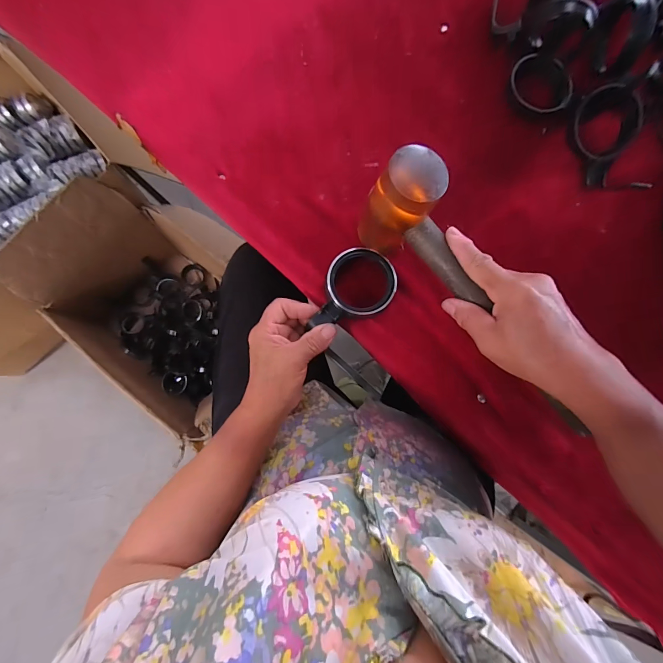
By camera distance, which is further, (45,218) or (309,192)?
(45,218)

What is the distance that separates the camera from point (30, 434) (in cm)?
102.7

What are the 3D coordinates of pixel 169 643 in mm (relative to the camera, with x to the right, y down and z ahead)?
(-91, 176, 187)

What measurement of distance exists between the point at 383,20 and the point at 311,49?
0.341 feet

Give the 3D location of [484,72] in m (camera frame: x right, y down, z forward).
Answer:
(0.186, -0.316, 0.403)

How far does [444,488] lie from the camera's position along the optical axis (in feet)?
1.13

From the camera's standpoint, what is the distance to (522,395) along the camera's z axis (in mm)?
339

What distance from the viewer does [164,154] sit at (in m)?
0.39

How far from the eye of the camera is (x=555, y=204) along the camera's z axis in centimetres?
38.0

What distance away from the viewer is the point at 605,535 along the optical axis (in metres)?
0.31

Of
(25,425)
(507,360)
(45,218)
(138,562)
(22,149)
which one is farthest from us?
(25,425)

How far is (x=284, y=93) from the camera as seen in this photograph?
0.39 m

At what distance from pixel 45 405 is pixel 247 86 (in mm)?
1138

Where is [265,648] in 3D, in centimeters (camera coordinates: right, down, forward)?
(-3.6, 17.1, 17.9)

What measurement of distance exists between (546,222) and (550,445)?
0.24 meters

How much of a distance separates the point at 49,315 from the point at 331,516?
3.093 feet

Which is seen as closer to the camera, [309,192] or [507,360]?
[507,360]

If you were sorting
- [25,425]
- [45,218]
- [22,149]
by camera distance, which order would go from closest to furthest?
1. [45,218]
2. [22,149]
3. [25,425]

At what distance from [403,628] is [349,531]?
58 mm

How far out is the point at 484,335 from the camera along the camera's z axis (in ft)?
0.91

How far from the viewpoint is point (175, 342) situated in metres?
1.00

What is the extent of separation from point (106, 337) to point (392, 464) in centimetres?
98.2

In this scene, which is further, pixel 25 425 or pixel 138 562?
pixel 25 425
